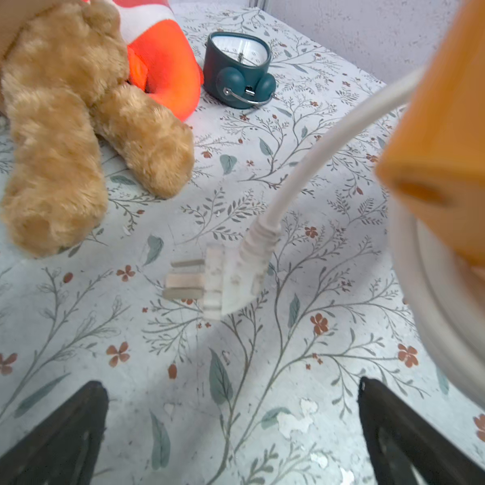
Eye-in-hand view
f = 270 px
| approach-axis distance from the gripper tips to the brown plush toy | 5.7 inches. |
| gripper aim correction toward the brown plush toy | 5.2 inches to the left / 4.3 inches up. |
